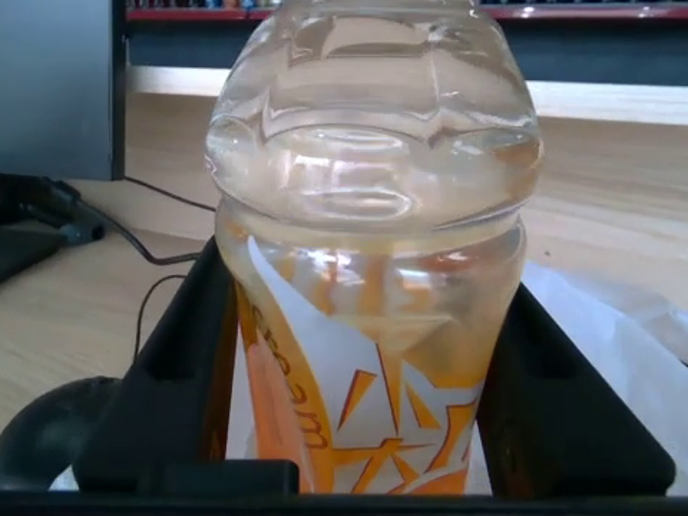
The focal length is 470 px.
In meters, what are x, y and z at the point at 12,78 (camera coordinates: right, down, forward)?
(-0.228, -0.124, 0.305)

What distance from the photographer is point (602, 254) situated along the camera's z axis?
38.6cm

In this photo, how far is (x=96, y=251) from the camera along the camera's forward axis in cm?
45.2

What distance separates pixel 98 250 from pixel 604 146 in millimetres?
456

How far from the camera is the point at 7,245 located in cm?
42.2

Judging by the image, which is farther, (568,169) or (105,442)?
(568,169)

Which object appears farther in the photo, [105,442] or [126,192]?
[126,192]

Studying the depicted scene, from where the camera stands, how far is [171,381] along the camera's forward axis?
7.6cm

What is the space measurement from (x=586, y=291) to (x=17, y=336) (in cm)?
36.4

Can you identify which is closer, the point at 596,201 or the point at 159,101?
the point at 596,201

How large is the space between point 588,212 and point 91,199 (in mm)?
489

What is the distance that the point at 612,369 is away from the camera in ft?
0.776

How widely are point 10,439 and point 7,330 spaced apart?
15.7 centimetres

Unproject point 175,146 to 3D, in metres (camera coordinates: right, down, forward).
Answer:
(-0.166, -0.110, 0.451)

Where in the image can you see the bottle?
(369, 301)

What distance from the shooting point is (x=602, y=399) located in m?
0.078

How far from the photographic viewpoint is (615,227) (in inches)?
14.80

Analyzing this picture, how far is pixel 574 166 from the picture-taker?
1.212 ft
